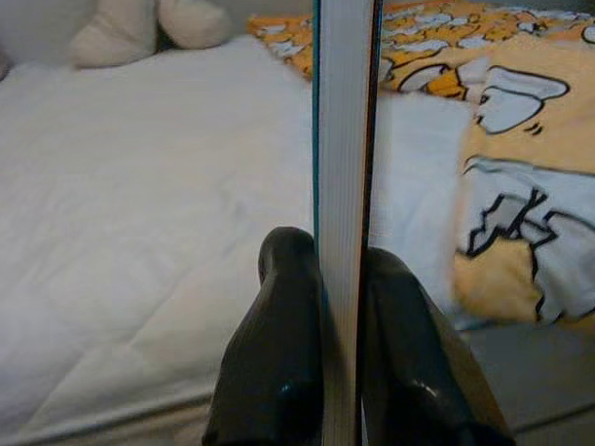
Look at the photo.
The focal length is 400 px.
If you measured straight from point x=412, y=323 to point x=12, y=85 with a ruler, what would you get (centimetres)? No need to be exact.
130 centimetres
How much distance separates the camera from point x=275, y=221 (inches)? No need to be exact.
17 inches
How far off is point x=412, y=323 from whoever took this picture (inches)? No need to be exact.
3 inches
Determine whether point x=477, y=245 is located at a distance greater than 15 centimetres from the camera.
Yes
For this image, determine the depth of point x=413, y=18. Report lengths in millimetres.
1187 millimetres
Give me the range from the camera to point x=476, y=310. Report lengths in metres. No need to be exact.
0.36 metres
